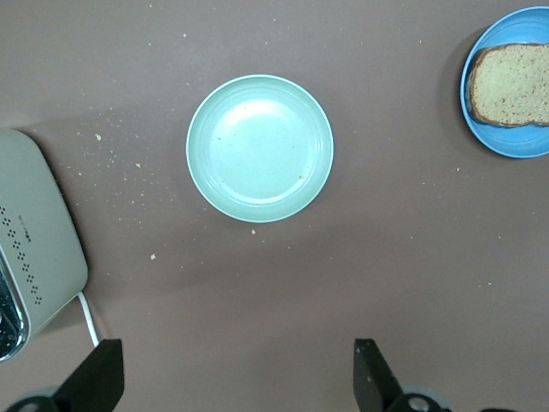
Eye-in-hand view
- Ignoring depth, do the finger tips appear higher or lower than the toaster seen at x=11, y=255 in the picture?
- lower
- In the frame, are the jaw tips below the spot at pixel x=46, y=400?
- no
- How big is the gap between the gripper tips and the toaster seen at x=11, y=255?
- roughly 344 mm
